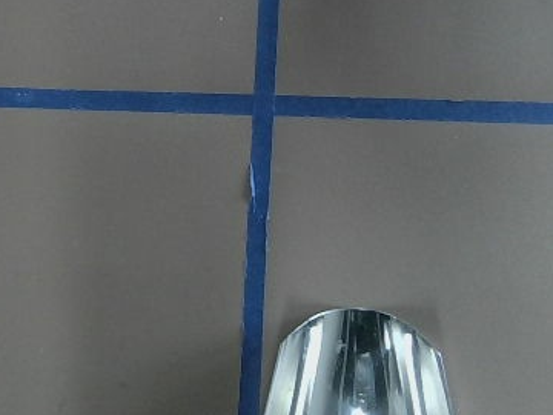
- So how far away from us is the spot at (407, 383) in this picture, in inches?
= 12.6
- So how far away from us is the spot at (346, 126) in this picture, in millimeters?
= 335
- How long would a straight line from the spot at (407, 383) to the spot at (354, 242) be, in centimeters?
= 6.7
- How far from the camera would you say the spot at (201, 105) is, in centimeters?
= 34.1
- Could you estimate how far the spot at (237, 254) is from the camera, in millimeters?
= 341
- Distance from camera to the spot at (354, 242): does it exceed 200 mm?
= yep
